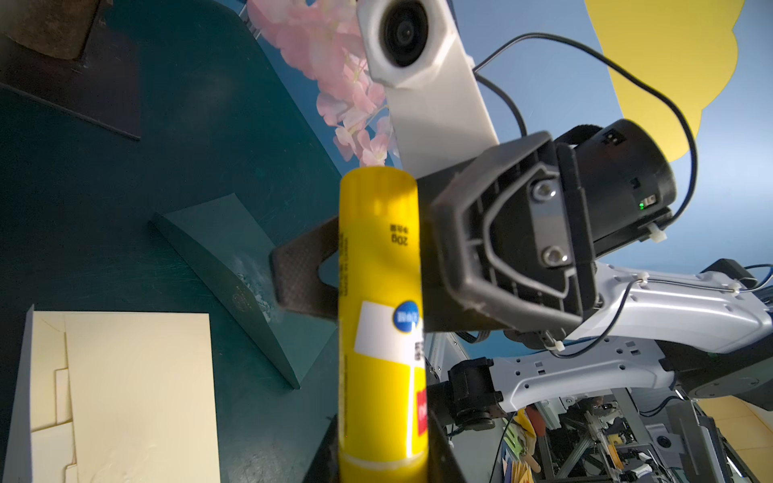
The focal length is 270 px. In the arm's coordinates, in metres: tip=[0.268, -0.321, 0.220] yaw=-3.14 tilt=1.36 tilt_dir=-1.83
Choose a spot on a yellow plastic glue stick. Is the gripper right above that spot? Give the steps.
Yellow plastic glue stick: at (380, 292)
Going straight down, the gripper lands at: (158, 473)
Offset right in the picture: about -0.034 m (as if seen from straight overhead; perspective puts the point's pixel right of the landing spot)
Offset up in the picture: about 0.015 m
Picture right, in the arm's axes = (cos(yaw), sin(yaw)) = (cos(-3.14), sin(-3.14)) = (-1.000, -0.002)
Picture up, in the arm's axes = (-sin(yaw), cos(yaw)) = (0.002, -1.000)
Move = offset right * picture right + offset up * picture up = -0.034 * (-1.000, -0.002) + 0.015 * (0.002, -1.000) = (0.034, -0.015) m
Goal = tip + move = (0.268, -0.321) + (0.034, -0.015) = (0.302, -0.336) m
Length of the move = sqrt(0.034^2 + (-0.015)^2) = 0.037 m
Lined up (within 0.02 m)? 0.037 >= 0.02, so no
